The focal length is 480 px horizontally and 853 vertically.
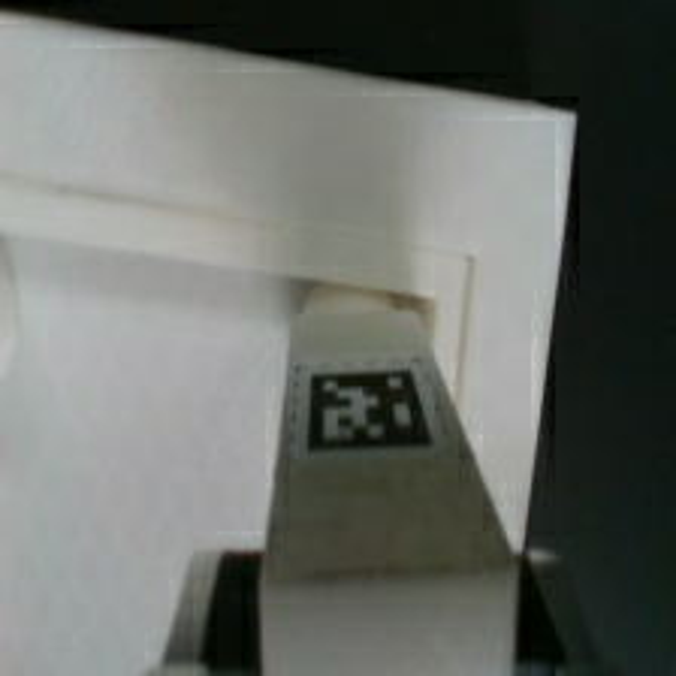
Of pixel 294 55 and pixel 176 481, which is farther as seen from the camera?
pixel 176 481

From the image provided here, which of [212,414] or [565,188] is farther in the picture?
[212,414]

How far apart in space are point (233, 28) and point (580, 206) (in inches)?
4.11

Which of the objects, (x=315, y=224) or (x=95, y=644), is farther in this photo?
(x=95, y=644)

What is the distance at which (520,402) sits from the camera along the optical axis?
0.124m

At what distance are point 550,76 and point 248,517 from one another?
119 millimetres

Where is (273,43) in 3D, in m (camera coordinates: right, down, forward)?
(-0.019, -0.045, 0.133)

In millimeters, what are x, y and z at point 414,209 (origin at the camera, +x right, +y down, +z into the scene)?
(17, -17, 114)

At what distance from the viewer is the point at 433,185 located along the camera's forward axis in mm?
113

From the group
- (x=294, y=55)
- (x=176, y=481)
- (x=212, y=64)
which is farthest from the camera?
(x=176, y=481)

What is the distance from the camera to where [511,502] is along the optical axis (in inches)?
5.08

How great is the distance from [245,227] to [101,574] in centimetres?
9.3

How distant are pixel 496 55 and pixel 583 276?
1.84 inches

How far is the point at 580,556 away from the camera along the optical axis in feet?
0.530

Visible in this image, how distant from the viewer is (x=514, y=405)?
0.124 m

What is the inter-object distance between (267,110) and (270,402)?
0.058 metres

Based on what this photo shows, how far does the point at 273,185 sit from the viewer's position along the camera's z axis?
113mm

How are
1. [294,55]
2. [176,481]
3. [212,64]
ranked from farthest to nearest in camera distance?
1. [176,481]
2. [294,55]
3. [212,64]

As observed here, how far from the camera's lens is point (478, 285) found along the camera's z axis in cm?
11.8

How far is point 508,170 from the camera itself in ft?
0.372

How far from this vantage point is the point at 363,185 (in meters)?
0.113

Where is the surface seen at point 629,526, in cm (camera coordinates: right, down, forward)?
(9.6, 3.6, 16.0)
